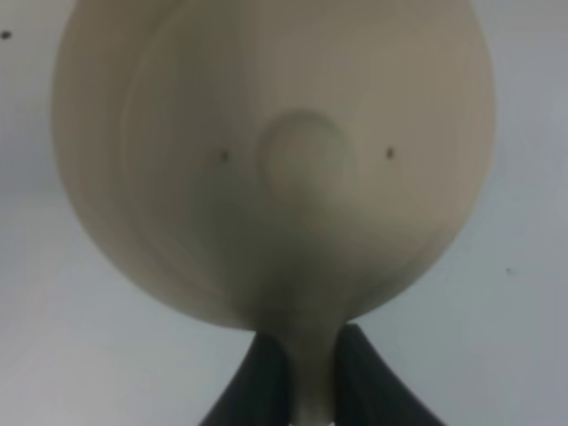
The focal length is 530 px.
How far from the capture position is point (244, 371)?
0.10m

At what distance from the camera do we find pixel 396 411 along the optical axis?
0.08m
